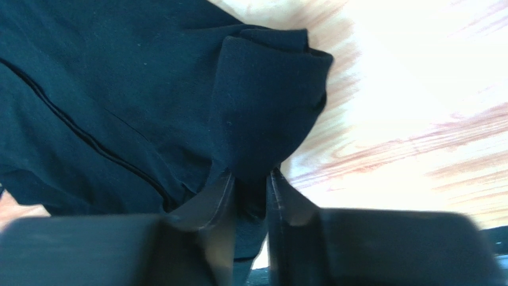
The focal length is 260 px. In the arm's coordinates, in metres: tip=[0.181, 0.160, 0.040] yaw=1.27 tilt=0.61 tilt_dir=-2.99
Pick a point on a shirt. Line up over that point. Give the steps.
Shirt: at (268, 101)
Spot straight below the gripper: (249, 171)
Gap right in the image ≈ 0.013 m
Gap up in the image ≈ 0.043 m
Image right, in the arm's axes = (cos(yaw), sin(yaw)) = (cos(1.27), sin(1.27)) = (0.296, 0.955)
Image up, in the arm's axes = (-sin(yaw), cos(yaw)) = (-0.955, 0.296)
Move = gap right × image right + gap up × image up = 0.013 × (0.296, 0.955) + 0.043 × (-0.955, 0.296) = (-0.037, 0.025) m
New position = tip + move = (0.181, 0.160) + (-0.037, 0.025) = (0.144, 0.185) m
Length of the move = √((-0.037)² + 0.025²) = 0.045 m
Lined up before the move (within 0.02 m)? 0.045 ≥ 0.02, so no
